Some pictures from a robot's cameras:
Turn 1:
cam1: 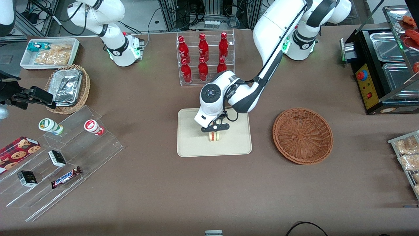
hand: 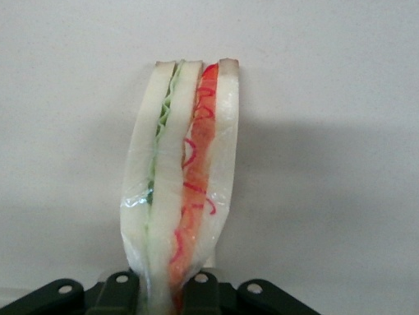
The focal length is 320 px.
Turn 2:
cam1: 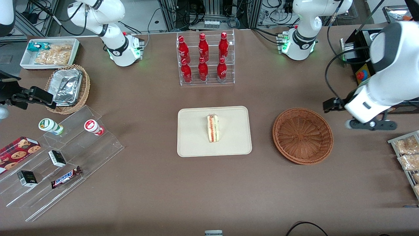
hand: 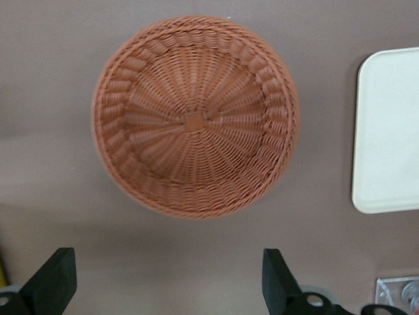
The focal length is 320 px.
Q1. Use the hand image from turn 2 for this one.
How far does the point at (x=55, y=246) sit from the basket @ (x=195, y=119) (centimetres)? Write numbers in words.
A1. thirty-five centimetres

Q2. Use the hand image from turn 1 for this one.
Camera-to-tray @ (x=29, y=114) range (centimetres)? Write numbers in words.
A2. nineteen centimetres

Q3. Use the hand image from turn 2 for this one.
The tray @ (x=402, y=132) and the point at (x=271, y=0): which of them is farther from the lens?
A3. the tray @ (x=402, y=132)

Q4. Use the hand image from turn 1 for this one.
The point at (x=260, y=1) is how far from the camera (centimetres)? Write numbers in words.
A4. eighteen centimetres

